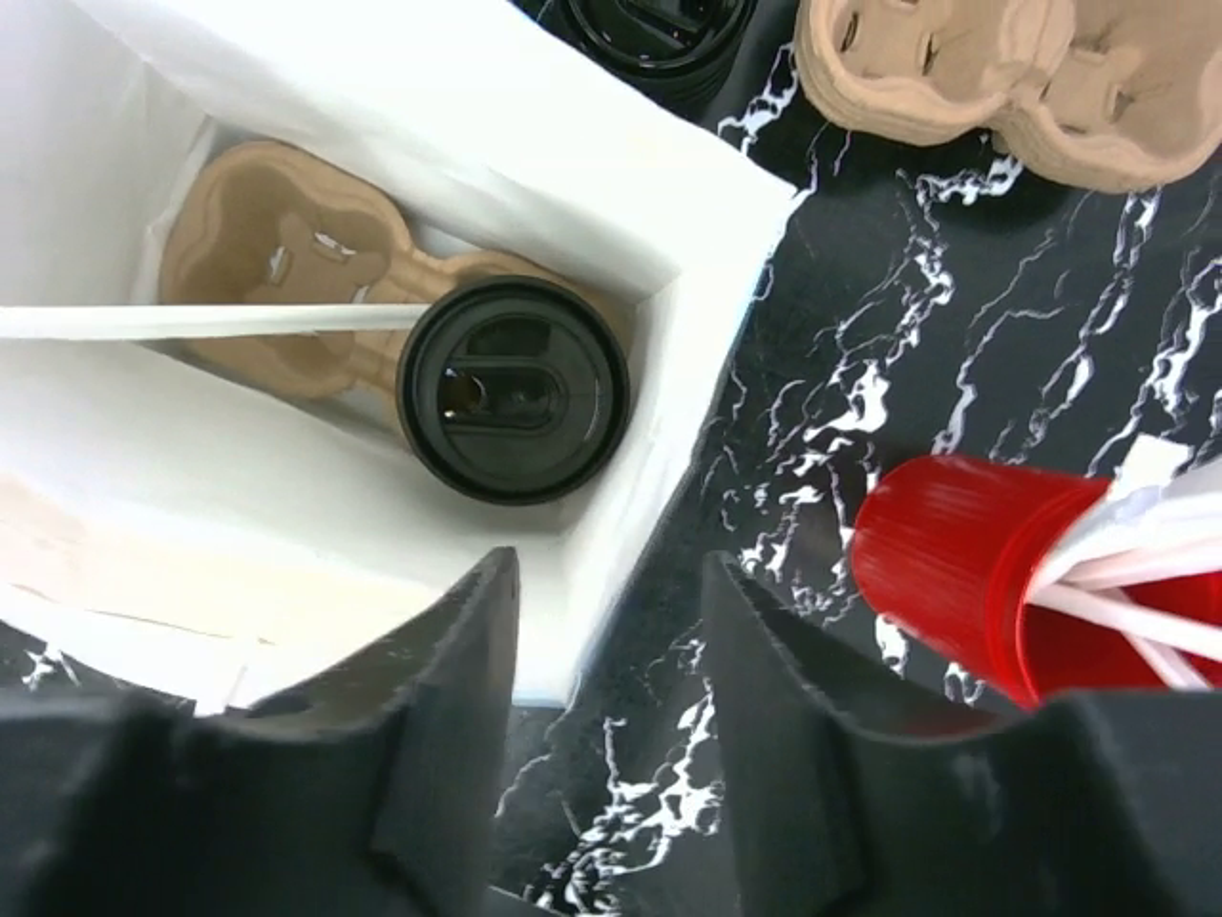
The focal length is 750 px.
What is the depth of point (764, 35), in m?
0.397
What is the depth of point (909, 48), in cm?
37.8
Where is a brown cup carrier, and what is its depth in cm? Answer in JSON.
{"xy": [1100, 90], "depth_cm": 39.2}
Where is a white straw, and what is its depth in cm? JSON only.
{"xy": [1177, 631], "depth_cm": 30.4}
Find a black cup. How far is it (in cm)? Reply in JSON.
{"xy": [673, 48], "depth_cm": 33.7}
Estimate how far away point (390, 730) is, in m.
0.066
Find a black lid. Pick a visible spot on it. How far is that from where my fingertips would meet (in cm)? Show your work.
Where the fingertips would meet: at (609, 564), depth ≈ 14.9 cm
Black lid: at (510, 367), depth ≈ 27.3 cm
Forward = object depth - fingertip depth = 27.3 - 14.9 = 12.4 cm
Right of the fingertips ≈ -3.7 cm
Down from the fingertips ≈ -5.5 cm
Total distance = √(forward² + right² + down²) = √(12.4² + (-3.7)² + (-5.5)²) = 14.1 cm
